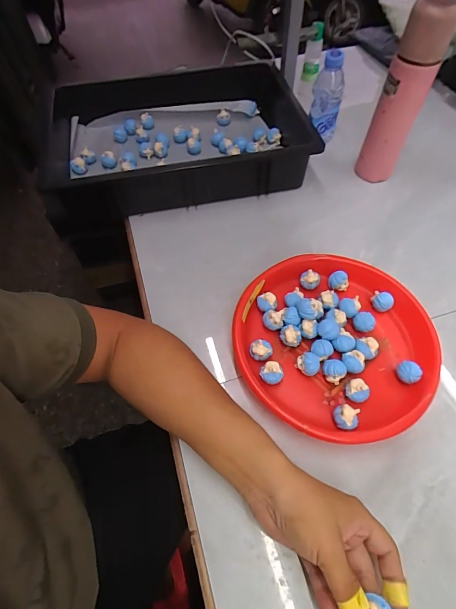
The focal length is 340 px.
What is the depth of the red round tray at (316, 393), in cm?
44.3
